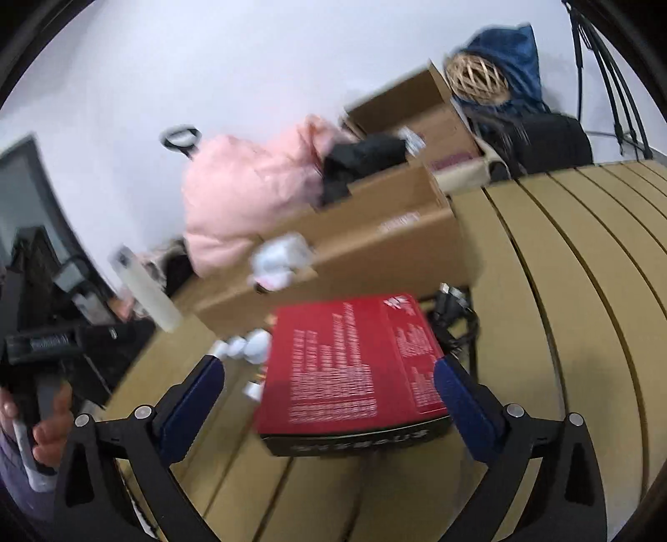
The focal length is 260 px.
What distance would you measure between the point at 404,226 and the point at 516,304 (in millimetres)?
103

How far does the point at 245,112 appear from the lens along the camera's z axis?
2.661 feet

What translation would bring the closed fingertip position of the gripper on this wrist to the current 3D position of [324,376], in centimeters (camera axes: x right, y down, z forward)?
(-0.4, 1.3, 0.0)

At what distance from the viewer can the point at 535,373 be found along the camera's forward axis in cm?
10.8

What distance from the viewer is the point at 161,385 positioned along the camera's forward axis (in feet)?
1.063

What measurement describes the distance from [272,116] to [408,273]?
90.3 centimetres

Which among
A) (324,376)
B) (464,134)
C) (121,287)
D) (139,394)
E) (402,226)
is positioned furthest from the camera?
(121,287)

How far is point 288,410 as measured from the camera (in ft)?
0.373

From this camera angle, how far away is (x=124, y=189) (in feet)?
3.968

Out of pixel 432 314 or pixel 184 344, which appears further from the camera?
pixel 184 344

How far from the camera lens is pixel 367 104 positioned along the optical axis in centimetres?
40.9

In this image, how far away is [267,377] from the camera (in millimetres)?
133

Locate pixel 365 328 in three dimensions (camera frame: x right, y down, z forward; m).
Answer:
(0.022, 0.028, 0.155)

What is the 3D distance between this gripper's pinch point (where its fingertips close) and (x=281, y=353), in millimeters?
35

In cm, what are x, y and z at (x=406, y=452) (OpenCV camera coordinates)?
(4.4, 9.8, 11.9)

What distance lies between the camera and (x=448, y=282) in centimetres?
18.9

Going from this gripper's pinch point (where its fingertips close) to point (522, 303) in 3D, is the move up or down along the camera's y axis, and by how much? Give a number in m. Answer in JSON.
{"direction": "up", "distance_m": 0.021}

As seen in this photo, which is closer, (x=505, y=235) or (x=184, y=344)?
(x=505, y=235)

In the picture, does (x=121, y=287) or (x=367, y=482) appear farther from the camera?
(x=121, y=287)

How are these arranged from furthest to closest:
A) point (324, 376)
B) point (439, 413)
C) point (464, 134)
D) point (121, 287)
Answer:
point (121, 287)
point (464, 134)
point (324, 376)
point (439, 413)

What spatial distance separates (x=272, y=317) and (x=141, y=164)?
1500 millimetres

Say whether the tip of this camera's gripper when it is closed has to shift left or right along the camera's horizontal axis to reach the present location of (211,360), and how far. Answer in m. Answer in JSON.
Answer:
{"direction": "left", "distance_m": 0.050}

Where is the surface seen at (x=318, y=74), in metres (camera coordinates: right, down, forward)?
(-0.037, -0.711, 0.664)

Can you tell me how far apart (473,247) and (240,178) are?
1.424 feet

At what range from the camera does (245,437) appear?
180mm

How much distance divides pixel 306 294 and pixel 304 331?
0.073m

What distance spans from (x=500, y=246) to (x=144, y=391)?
563 mm
